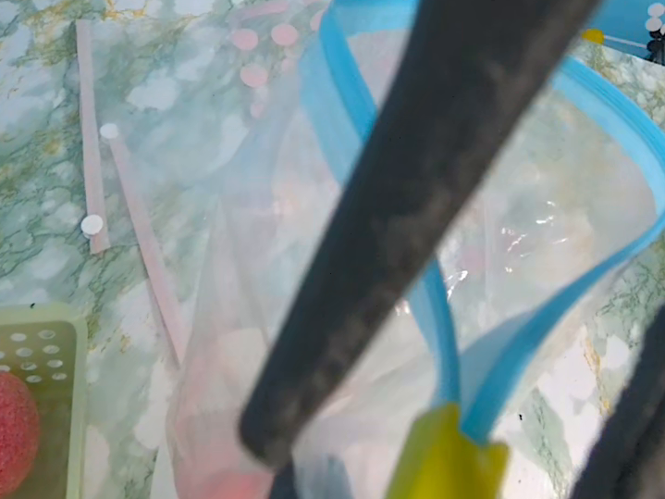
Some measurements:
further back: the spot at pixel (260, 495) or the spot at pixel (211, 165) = spot at pixel (211, 165)
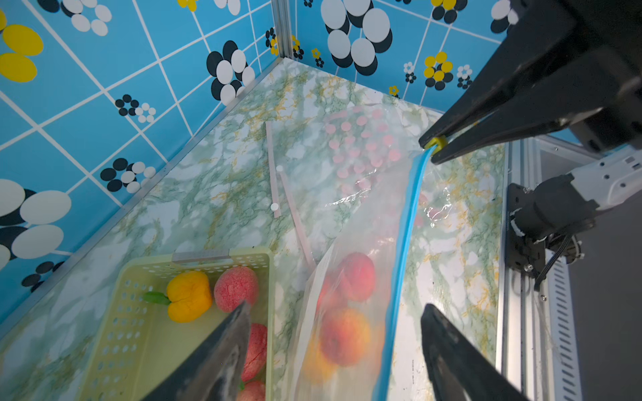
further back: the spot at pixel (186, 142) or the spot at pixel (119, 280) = spot at pixel (186, 142)
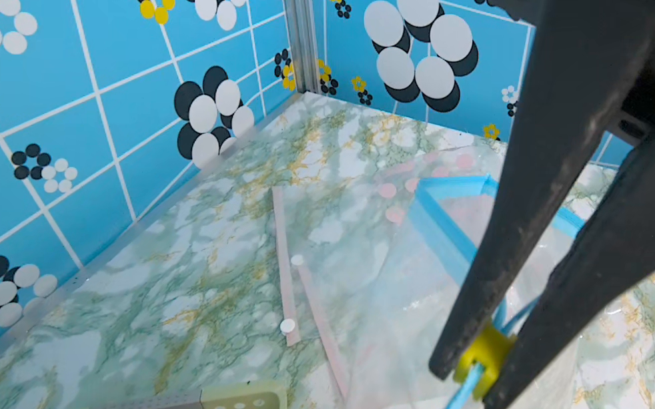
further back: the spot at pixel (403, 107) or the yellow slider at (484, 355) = spot at pixel (403, 107)
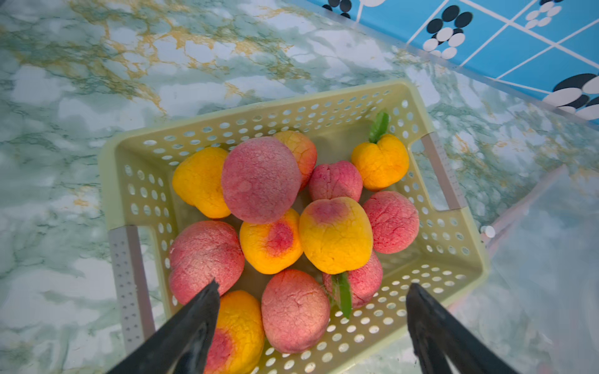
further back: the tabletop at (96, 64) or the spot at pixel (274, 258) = tabletop at (96, 64)
